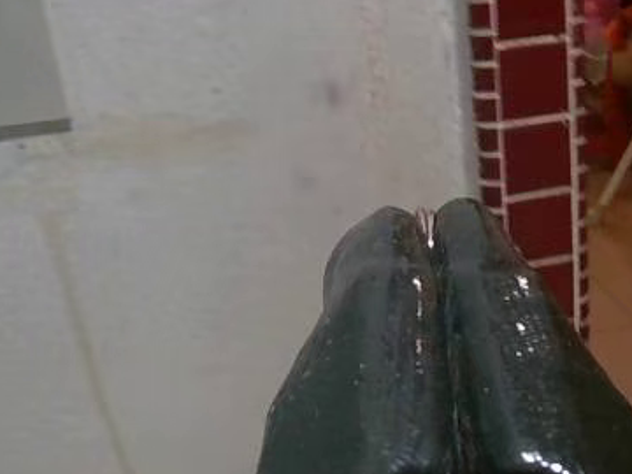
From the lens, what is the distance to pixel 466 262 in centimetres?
7.7

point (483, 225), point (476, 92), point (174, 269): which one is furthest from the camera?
point (174, 269)

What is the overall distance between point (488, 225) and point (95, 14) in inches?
16.36

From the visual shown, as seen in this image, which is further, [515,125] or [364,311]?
[515,125]

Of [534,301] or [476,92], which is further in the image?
[476,92]

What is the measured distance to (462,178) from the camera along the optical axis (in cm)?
49.0

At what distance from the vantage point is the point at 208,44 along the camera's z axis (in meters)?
0.456

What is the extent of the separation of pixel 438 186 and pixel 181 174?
0.176m

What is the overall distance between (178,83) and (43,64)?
84 mm

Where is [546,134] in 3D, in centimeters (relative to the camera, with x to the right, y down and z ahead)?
(15.1, -6.7, 45.1)

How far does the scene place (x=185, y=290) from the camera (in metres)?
0.516

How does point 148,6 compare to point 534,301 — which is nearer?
point 534,301

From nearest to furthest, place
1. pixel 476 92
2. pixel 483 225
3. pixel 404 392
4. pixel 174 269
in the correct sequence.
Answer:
pixel 404 392 → pixel 483 225 → pixel 476 92 → pixel 174 269

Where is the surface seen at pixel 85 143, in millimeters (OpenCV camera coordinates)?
(-152, -63, 475)

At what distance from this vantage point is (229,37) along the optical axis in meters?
0.455

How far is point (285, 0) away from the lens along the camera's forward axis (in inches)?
17.63

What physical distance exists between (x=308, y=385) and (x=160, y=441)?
529 millimetres

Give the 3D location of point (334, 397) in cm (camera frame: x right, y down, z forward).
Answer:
(0.2, 1.4, 6.3)

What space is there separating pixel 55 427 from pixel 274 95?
0.304 metres

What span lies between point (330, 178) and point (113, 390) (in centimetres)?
23.0

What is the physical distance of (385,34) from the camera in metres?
0.456

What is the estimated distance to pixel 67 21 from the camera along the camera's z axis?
0.448 metres

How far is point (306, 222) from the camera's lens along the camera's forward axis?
0.499 metres
